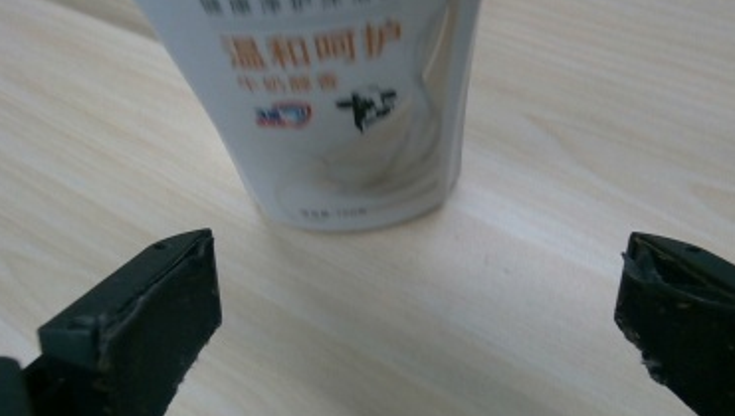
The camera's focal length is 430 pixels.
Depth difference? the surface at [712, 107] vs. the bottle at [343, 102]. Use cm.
9.1 cm.
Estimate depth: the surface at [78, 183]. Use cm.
23.3 cm.
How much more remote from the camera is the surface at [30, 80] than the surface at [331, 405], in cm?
9.7 cm.
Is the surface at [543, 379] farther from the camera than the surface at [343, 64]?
Yes.
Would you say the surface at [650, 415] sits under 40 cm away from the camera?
Yes.
